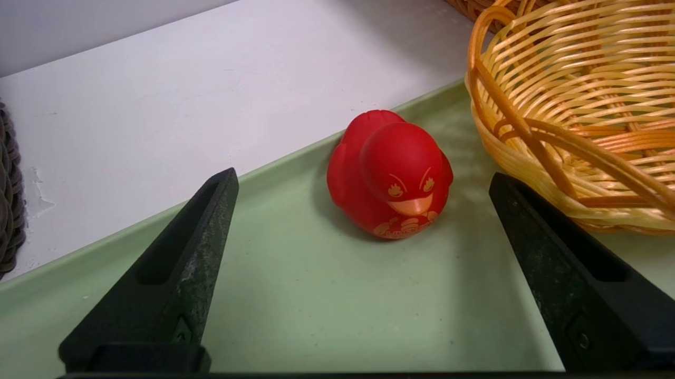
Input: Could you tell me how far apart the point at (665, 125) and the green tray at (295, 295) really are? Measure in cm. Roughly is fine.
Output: 16cm
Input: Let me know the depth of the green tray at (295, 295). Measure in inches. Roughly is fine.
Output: 5in
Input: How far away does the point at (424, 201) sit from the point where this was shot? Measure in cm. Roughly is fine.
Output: 11cm
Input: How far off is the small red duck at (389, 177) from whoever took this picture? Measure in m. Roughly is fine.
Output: 0.10m
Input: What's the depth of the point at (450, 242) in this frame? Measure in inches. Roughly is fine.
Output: 5in
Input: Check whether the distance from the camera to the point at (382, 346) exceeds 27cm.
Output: no
